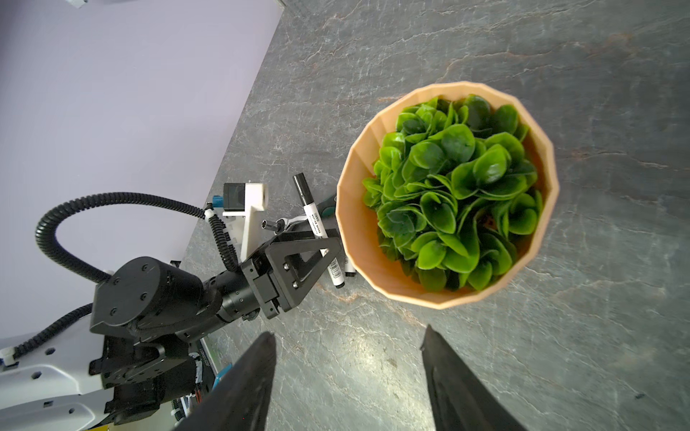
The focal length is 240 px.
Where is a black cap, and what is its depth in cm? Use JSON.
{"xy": [300, 181], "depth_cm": 29.5}
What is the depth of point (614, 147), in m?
0.196
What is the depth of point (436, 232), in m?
0.148
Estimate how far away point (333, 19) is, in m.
0.461
